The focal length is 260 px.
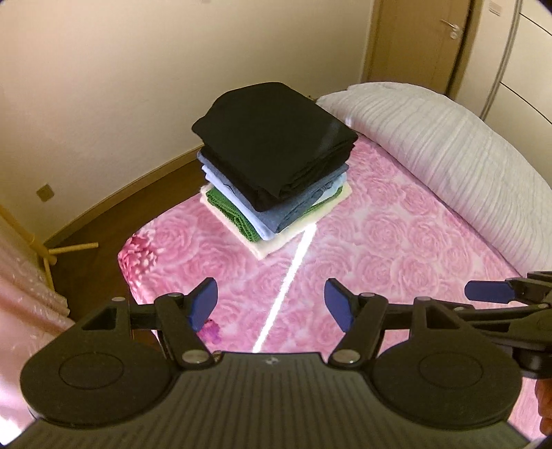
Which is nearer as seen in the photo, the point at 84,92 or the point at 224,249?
the point at 224,249

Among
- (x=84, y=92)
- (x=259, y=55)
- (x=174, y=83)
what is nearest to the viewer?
(x=84, y=92)

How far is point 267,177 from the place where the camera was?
0.38 m

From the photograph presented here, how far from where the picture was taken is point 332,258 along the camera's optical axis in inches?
22.78

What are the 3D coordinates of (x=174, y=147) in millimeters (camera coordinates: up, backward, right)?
(460, -1458, -605)

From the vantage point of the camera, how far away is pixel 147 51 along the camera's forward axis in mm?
925

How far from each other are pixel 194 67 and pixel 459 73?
1854 mm

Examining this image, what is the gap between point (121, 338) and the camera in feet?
0.20

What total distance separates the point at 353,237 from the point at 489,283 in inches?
17.91

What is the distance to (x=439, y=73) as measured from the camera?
1395 mm

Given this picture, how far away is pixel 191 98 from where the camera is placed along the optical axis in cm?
130.1

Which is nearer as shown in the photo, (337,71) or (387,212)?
(387,212)

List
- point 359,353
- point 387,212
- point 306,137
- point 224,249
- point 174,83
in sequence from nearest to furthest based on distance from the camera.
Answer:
1. point 359,353
2. point 306,137
3. point 224,249
4. point 387,212
5. point 174,83

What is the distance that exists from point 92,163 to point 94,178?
3.69 inches

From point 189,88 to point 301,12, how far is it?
0.90m

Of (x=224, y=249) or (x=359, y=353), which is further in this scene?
(x=224, y=249)

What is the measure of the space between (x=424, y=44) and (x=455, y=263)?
1783mm

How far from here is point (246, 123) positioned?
17.48 inches

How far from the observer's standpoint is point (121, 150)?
3.935 feet

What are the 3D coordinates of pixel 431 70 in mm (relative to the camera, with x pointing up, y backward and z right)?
(1170, -1440, 1227)

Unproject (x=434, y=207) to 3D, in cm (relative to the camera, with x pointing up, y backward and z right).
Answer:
(4.9, -68.9, 50.6)

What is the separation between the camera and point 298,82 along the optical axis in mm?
1738

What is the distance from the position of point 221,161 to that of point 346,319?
426 mm
